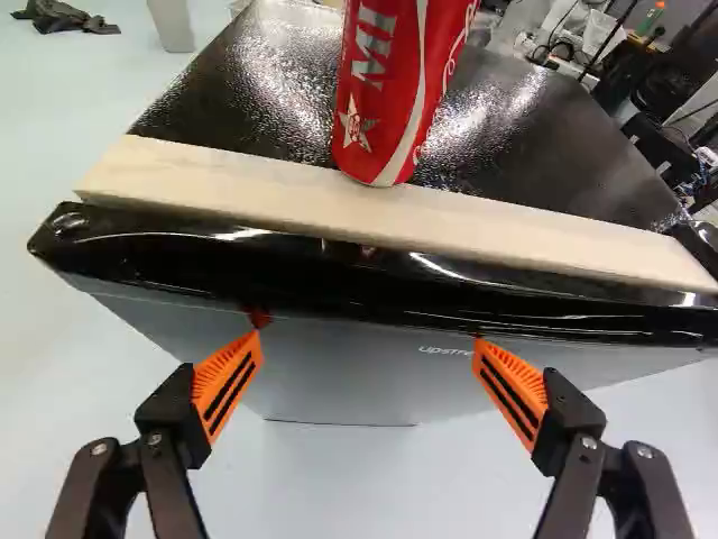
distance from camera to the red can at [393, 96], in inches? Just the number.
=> 5.3
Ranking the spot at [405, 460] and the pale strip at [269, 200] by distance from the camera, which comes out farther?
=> spot at [405, 460]
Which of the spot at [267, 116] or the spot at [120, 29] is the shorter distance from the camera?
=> spot at [267, 116]
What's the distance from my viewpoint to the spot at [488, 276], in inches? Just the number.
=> 6.5
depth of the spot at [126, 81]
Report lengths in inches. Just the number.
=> 59.0
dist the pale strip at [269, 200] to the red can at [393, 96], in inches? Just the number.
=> 3.4
